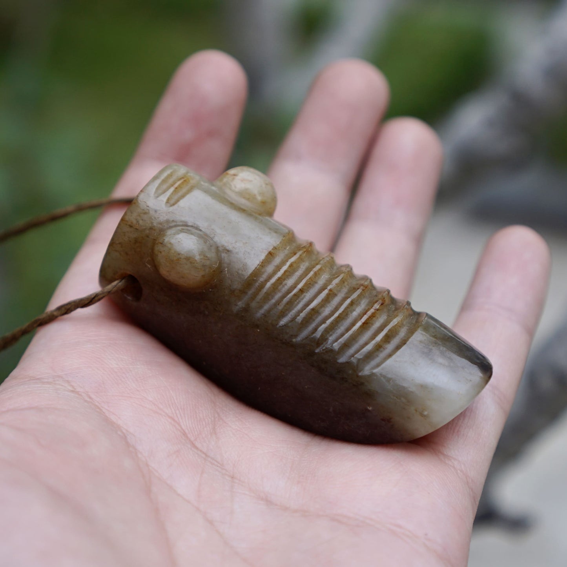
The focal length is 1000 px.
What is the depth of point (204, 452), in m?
0.159
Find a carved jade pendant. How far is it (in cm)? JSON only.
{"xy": [281, 315], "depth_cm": 17.1}
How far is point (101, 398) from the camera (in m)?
0.159
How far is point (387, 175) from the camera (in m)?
0.222
